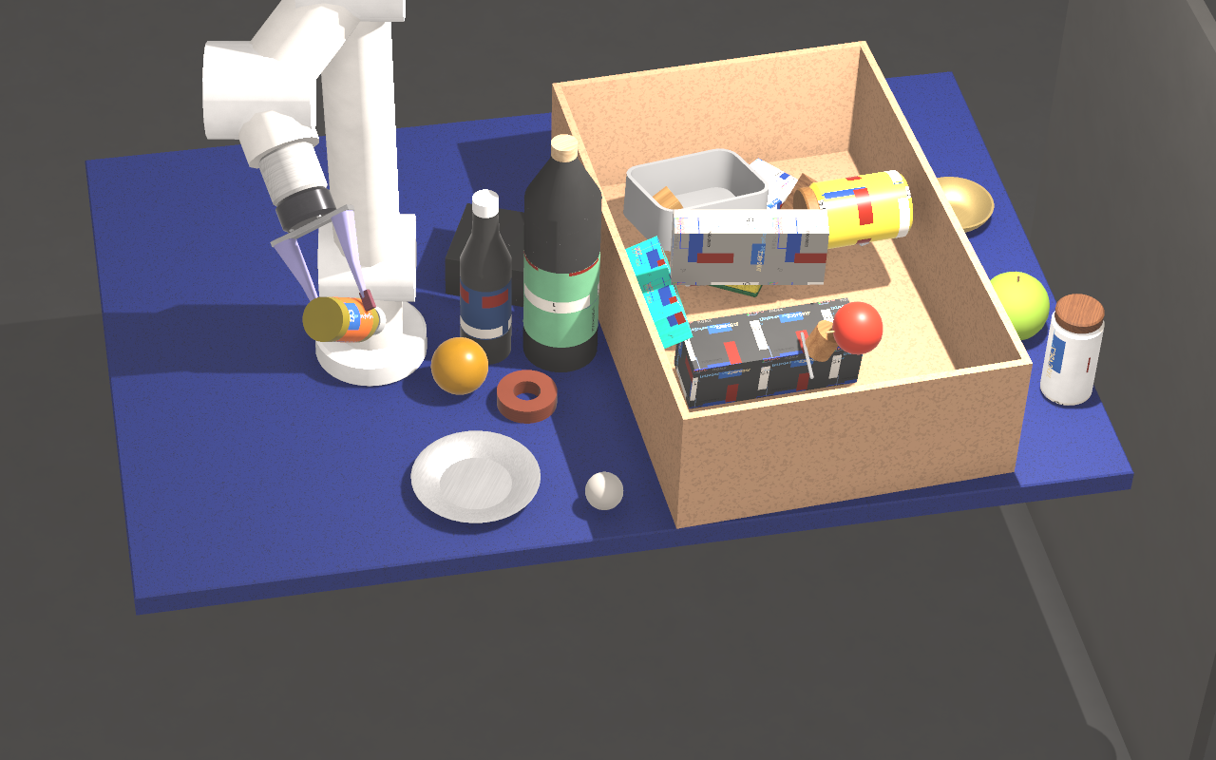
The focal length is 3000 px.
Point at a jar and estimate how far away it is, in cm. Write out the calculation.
Location: (1073, 350)
Edge pixels: (1062, 403), (1083, 294)
Size in the image = √((1083 - 1062)² + (403 - 294)²) = 111 px
True size ≈ 13.5 cm
Distance from the camera = focal length × true size / size in the image = 3000 × 13.5 / 111 = 364.9 cm
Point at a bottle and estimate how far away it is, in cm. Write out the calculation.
Location: (561, 262)
Edge pixels: (523, 252), (599, 253)
Size in the image = √((599 - 523)² + (253 - 252)²) = 76 px
True size ≈ 8.7 cm
Distance from the camera = focal length × true size / size in the image = 3000 × 8.7 / 76 = 343.4 cm
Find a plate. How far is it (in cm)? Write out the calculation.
Location: (475, 476)
Edge pixels: (411, 476), (540, 476)
Size in the image = 540 - 411 = 129 px
True size ≈ 14.4 cm
Distance from the camera = focal length × true size / size in the image = 3000 × 14.4 / 129 = 334.9 cm
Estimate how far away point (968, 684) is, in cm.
413.3
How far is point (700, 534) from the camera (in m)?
3.359
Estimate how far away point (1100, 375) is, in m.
3.985
